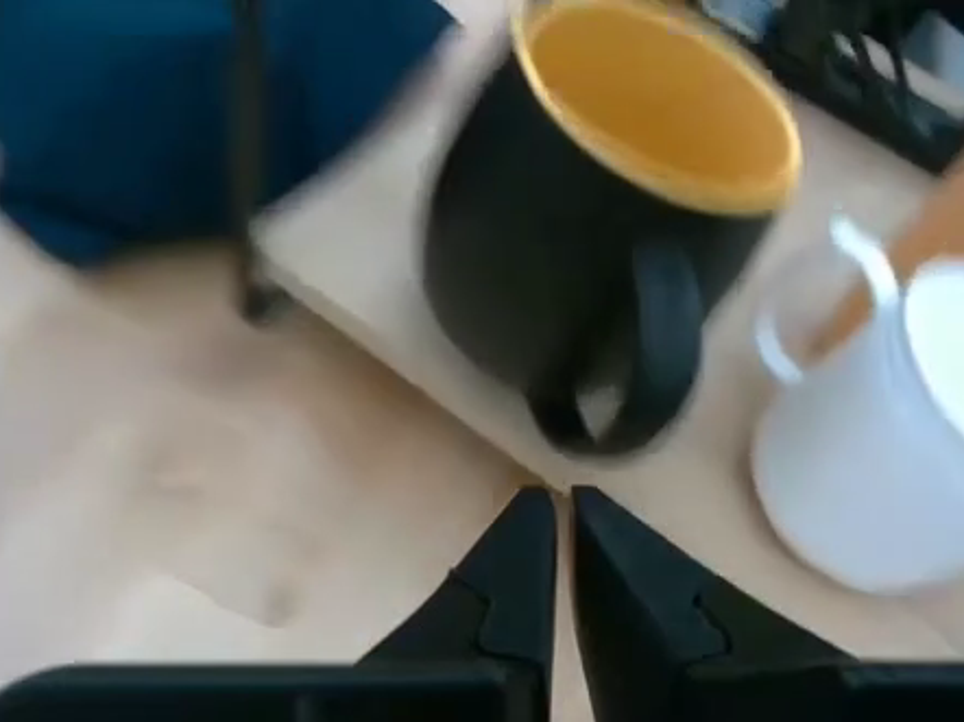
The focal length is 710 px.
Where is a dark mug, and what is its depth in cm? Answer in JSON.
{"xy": [616, 182], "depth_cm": 17.2}
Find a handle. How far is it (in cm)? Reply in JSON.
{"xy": [858, 247], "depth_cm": 24.6}
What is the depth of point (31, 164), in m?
0.260
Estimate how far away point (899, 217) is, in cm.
51.1
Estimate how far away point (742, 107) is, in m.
0.211
